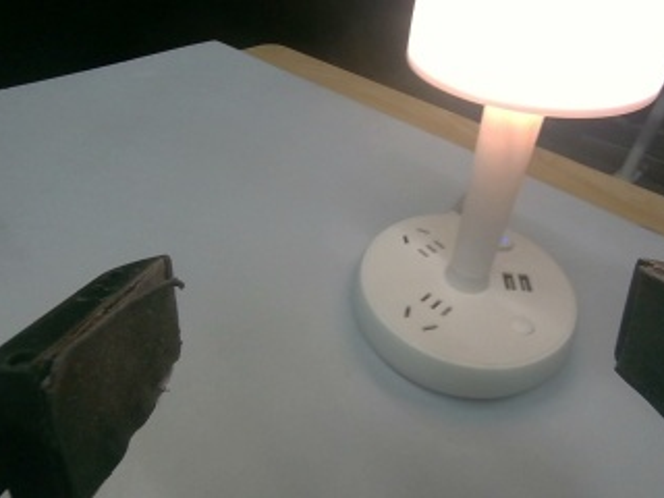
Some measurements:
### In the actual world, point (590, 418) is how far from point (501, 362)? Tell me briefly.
Point (501, 362) lies at a distance from point (590, 418) of about 0.06 m.

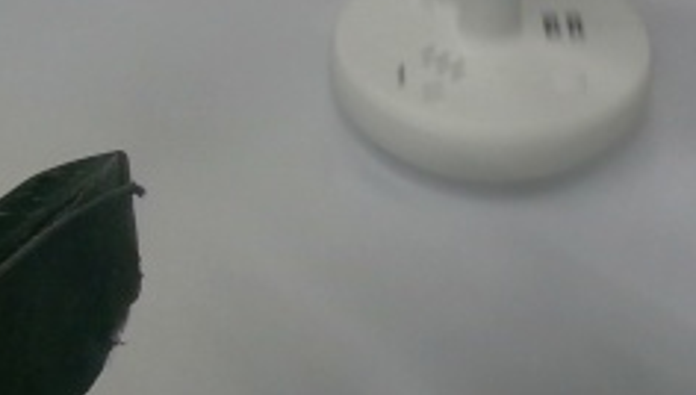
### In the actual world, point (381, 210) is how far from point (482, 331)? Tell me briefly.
Point (482, 331) lies at a distance from point (381, 210) of about 0.05 m.

